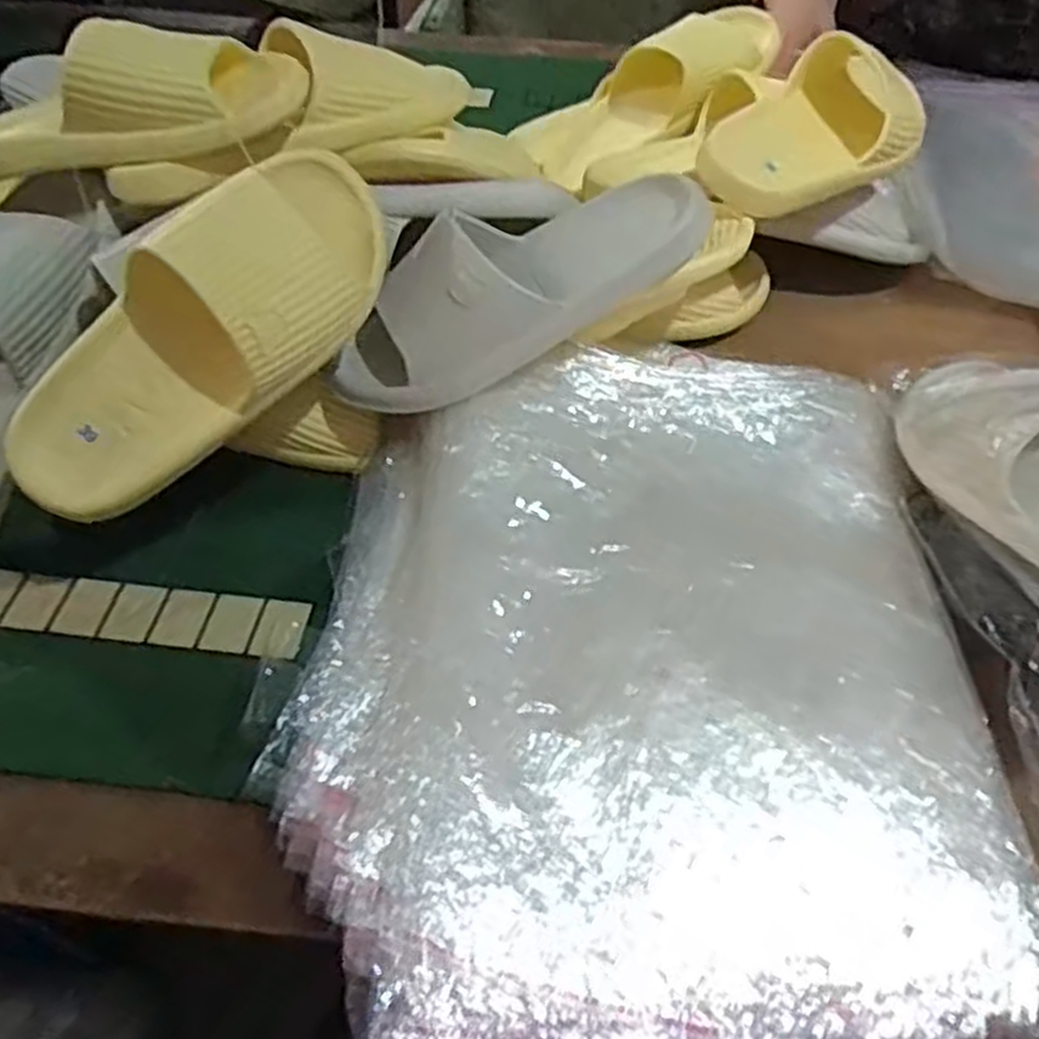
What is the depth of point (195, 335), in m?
0.45
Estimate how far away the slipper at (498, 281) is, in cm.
56.1
